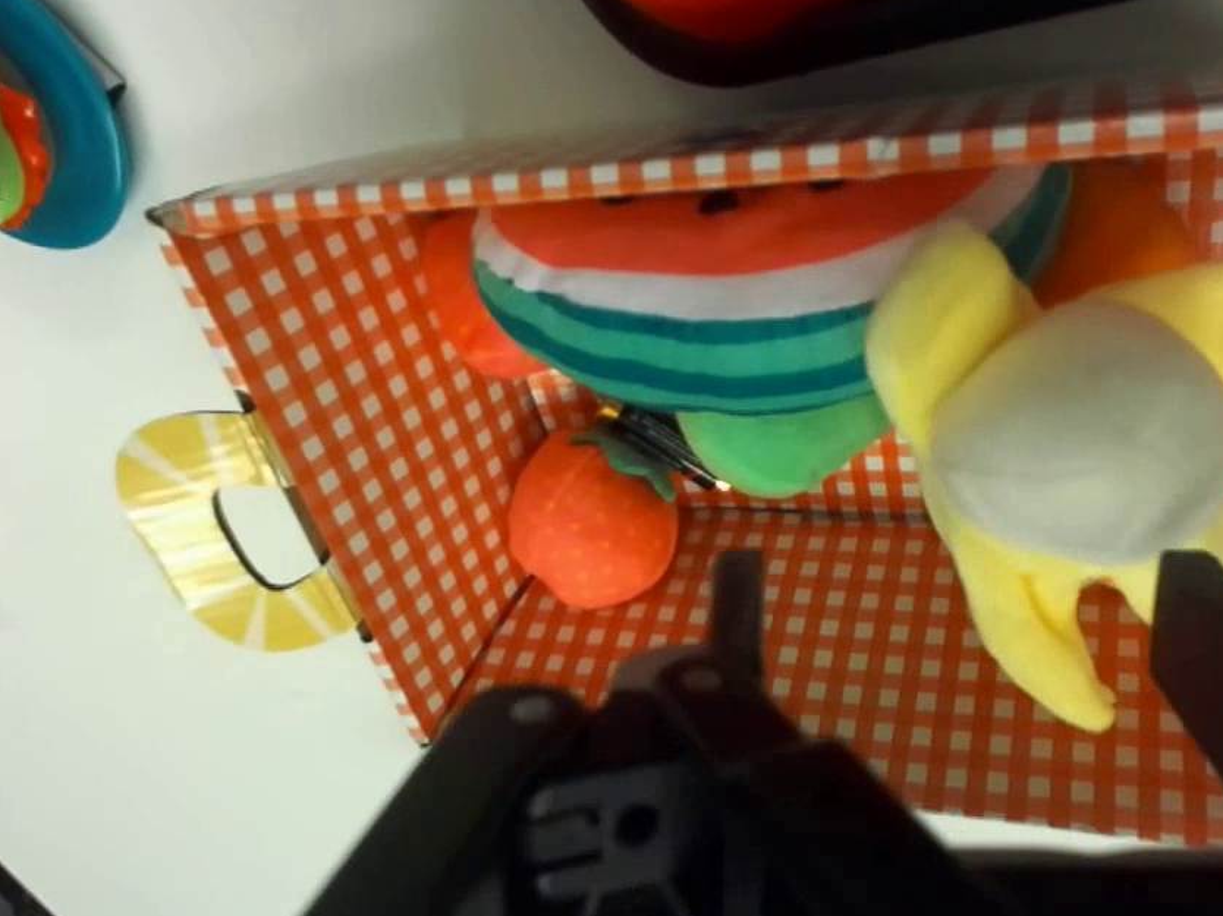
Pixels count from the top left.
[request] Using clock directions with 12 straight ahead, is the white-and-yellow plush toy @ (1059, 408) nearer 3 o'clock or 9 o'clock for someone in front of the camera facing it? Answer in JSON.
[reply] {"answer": "9 o'clock"}
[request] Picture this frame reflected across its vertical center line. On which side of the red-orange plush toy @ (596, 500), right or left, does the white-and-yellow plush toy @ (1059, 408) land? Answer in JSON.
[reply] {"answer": "left"}
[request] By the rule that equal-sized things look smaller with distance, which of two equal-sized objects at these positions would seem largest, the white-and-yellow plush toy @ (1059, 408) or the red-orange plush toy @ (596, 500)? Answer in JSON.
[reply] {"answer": "the white-and-yellow plush toy"}
